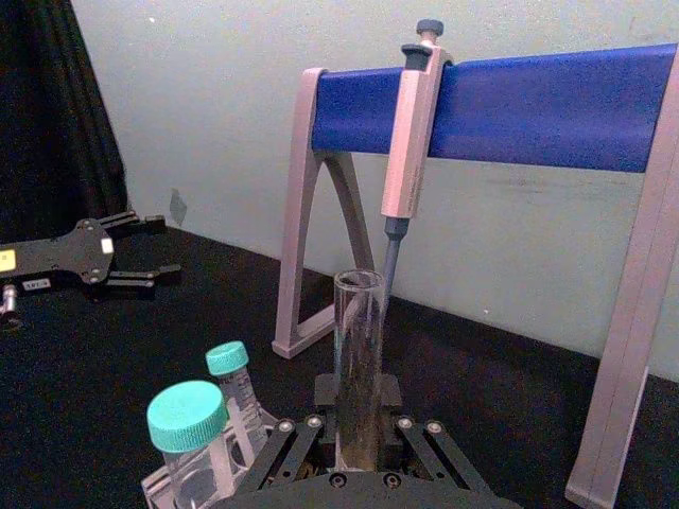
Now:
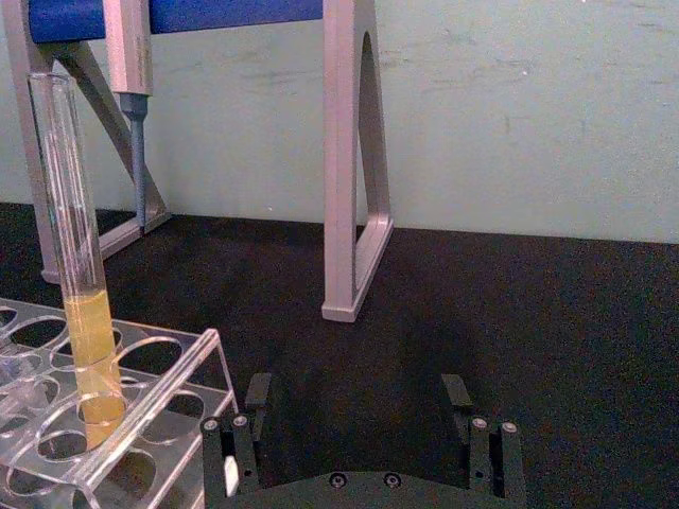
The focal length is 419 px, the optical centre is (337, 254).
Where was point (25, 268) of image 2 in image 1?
[261, 330]
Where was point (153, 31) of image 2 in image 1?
[428, 155]
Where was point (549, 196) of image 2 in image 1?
out of view
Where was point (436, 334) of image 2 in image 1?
out of view
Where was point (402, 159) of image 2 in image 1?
[676, 300]
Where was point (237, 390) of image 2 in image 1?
out of view
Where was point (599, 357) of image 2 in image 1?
out of view
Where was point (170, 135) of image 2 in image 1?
hidden
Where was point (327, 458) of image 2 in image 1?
out of view
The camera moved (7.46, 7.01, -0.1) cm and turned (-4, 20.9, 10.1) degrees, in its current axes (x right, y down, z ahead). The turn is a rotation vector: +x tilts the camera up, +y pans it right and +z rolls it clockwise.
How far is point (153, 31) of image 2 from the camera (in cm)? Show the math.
In image 1: (428, 155)
Lens distortion: small
Without the rotation = (428, 155) rotated by (4, -20.9, -10.1) degrees = (252, 123)
Shift in x = 252 - 153 = 99 px
Pixels from centre = 252 - 337 = -85 px
Depth = (focal length * move right - pixels from centre * move ahead) / shift = (419 * 7.46 - (-85) * (-0.1)) / 99 = (3125.74 - 8.5) / 99 = 3117.24 / 99 = 31.5 cm
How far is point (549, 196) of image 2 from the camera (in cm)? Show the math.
In image 1: out of view, so can't triangulate
Estimated depth ~ 39.9 cm
